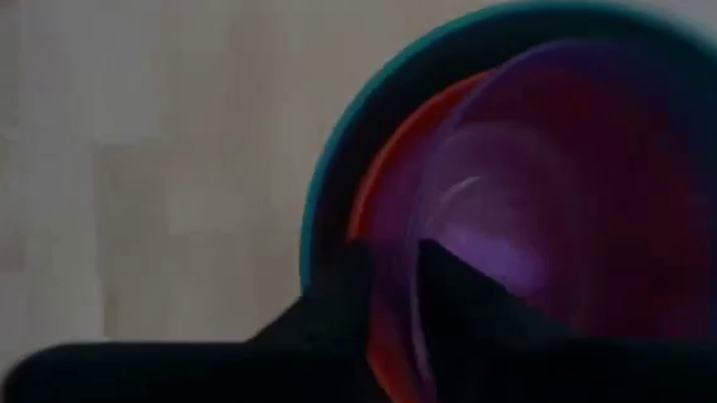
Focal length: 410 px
[INFO] the purple bowl at pixel (534, 205) distance to camera: 15.7 centimetres
